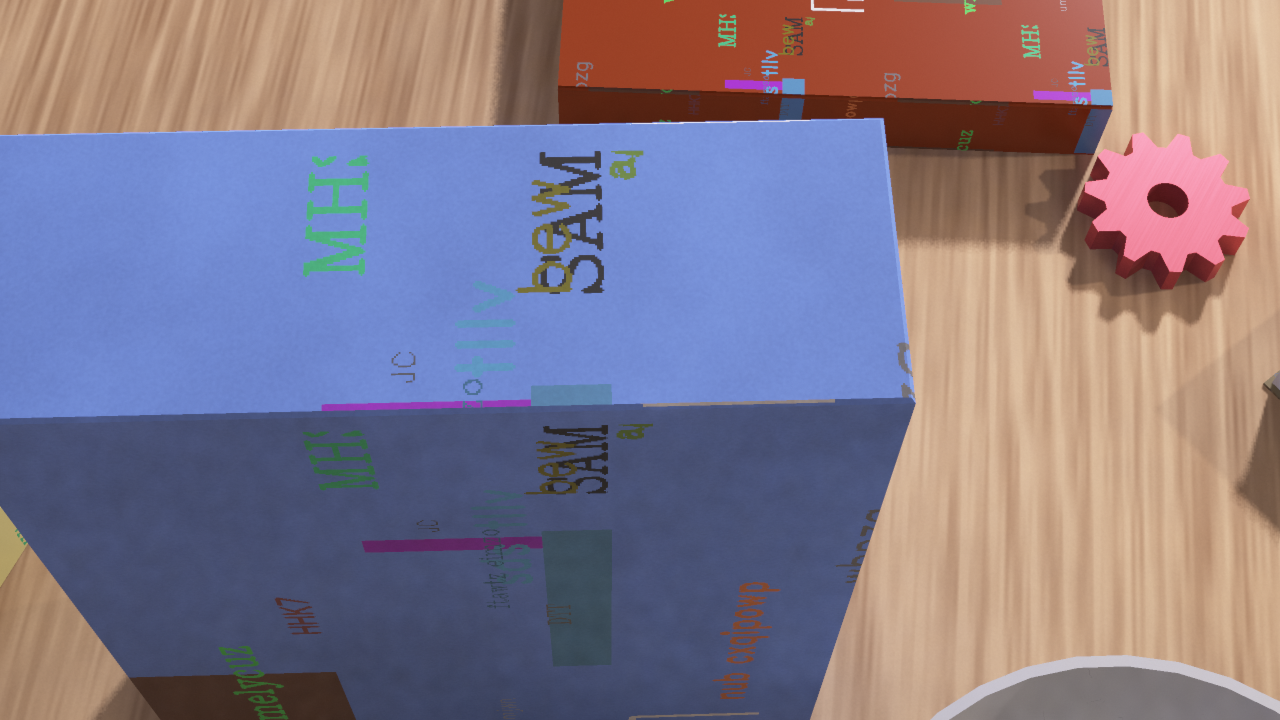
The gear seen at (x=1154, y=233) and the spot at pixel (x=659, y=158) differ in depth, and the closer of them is the spot at pixel (x=659, y=158).
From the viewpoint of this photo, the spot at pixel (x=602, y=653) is 429 millimetres away.
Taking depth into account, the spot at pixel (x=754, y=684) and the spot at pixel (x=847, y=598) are 62 millimetres apart.
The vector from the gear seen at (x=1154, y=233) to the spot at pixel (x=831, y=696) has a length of 182 millimetres.
